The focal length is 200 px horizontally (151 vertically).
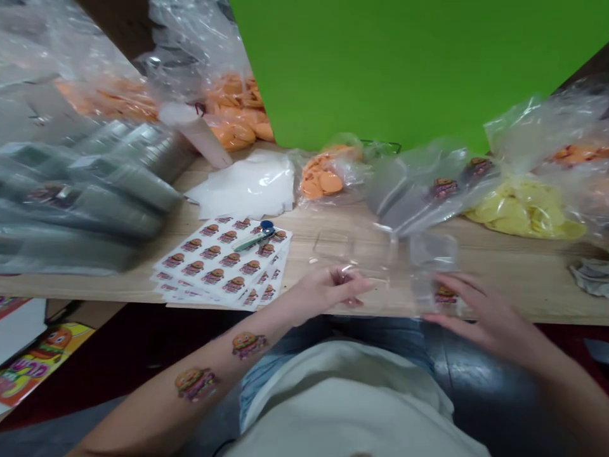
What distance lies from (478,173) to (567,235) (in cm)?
37.5

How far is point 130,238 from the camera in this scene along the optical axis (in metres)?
0.457

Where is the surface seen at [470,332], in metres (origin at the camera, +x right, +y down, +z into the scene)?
(0.181, 0.153, 0.188)

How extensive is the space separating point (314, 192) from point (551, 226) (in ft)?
1.806

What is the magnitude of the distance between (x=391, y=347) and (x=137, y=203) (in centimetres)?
63.7

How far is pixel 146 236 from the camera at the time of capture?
478 mm

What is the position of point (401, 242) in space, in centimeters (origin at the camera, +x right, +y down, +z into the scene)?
(20.8, 3.9, 39.4)

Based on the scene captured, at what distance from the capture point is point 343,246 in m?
0.426

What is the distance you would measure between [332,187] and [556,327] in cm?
115.7

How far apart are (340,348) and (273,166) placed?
0.558 m

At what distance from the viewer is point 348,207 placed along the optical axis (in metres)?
0.467

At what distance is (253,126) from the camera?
1.919 ft

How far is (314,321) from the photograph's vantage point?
1.798 ft

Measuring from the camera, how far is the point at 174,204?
1.738 feet

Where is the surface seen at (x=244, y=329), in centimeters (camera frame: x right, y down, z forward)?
(-5.9, 14.0, 22.5)

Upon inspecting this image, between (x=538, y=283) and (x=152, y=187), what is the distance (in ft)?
2.761

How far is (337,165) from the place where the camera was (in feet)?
1.375

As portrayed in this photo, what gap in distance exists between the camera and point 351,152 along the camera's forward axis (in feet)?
1.367

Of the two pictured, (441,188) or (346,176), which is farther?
(346,176)
